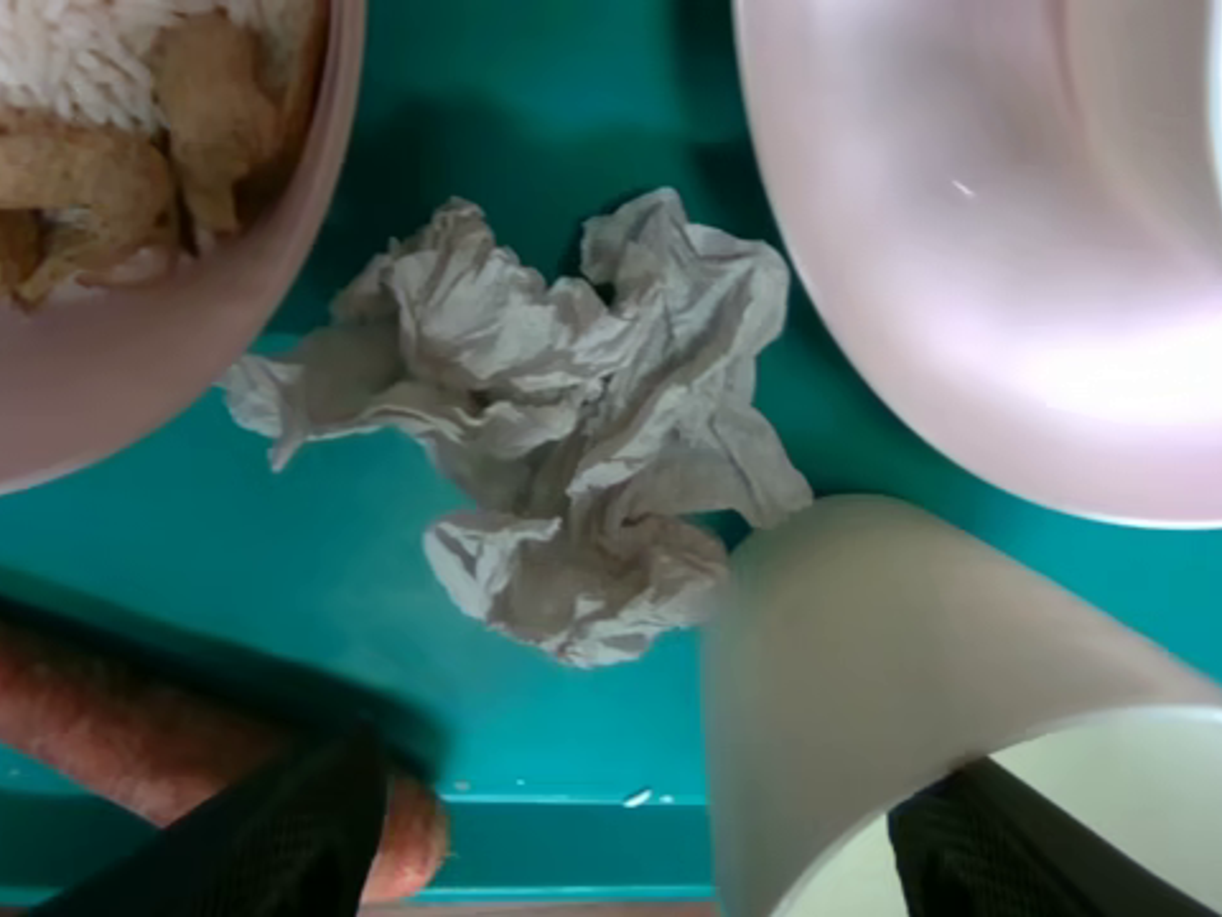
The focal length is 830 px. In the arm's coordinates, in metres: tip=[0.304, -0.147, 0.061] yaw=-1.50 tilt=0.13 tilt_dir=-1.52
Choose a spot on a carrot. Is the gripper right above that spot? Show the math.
Carrot: at (126, 734)
Going straight down, the gripper lands at: (612, 611)
Error right in the image ~ -0.086 m
Error up in the image ~ -0.038 m
Image right, in the arm's axes = (cos(yaw), sin(yaw)) = (cos(-1.50), sin(-1.50)) = (0.071, -0.997)
Image up, in the arm's axes = (-sin(yaw), cos(yaw)) = (0.997, 0.071)
Move = error right * image right + error up * image up = -0.086 * (0.071, -0.997) + (-0.038) * (0.997, 0.071) = (-0.044, 0.083) m
Goal = tip + move = (0.304, -0.147) + (-0.044, 0.083) = (0.260, -0.064) m
Length of the move = sqrt((-0.044)**2 + 0.083**2) = 0.094 m
Lined up (within 0.02 m)? 0.094 >= 0.02, so no
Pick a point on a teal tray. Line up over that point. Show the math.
Teal tray: at (551, 105)
Going straight down, the gripper lands at: (612, 611)
Error right in the image ~ -0.005 m
Error up in the image ~ 0.066 m
Image right, in the arm's axes = (cos(yaw), sin(yaw)) = (cos(-1.50), sin(-1.50)) = (0.071, -0.997)
Image up, in the arm's axes = (-sin(yaw), cos(yaw)) = (0.997, 0.071)
Move = error right * image right + error up * image up = -0.005 * (0.071, -0.997) + 0.066 * (0.997, 0.071) = (0.065, 0.010) m
Goal = tip + move = (0.304, -0.147) + (0.065, 0.010) = (0.369, -0.137) m
Length of the move = sqrt(0.065**2 + 0.010**2) = 0.066 m
Already lined up (within 0.02 m)? 0.066 >= 0.02, so no
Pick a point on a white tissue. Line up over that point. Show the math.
White tissue: at (568, 396)
Going straight down, the gripper lands at: (612, 611)
Error right in the image ~ -0.004 m
Error up in the image ~ 0.028 m
Image right, in the arm's axes = (cos(yaw), sin(yaw)) = (cos(-1.50), sin(-1.50)) = (0.071, -0.997)
Image up, in the arm's axes = (-sin(yaw), cos(yaw)) = (0.997, 0.071)
Move = error right * image right + error up * image up = -0.004 * (0.071, -0.997) + 0.028 * (0.997, 0.071) = (0.028, 0.006) m
Goal = tip + move = (0.304, -0.147) + (0.028, 0.006) = (0.332, -0.141) m
Length of the move = sqrt(0.028**2 + 0.006**2) = 0.029 m
Already lined up (within 0.02 m)? 0.029 >= 0.02, so no
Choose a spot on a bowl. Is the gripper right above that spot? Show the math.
Bowl: at (19, 396)
Going straight down, the gripper lands at: (612, 611)
Error right in the image ~ -0.072 m
Error up in the image ~ 0.035 m
Image right, in the arm's axes = (cos(yaw), sin(yaw)) = (cos(-1.50), sin(-1.50)) = (0.071, -0.997)
Image up, in the arm's axes = (-sin(yaw), cos(yaw)) = (0.997, 0.071)
Move = error right * image right + error up * image up = -0.072 * (0.071, -0.997) + 0.035 * (0.997, 0.071) = (0.030, 0.074) m
Goal = tip + move = (0.304, -0.147) + (0.030, 0.074) = (0.334, -0.073) m
Length of the move = sqrt(0.030**2 + 0.074**2) = 0.080 m
Lined up (within 0.02 m)? 0.080 >= 0.02, so no
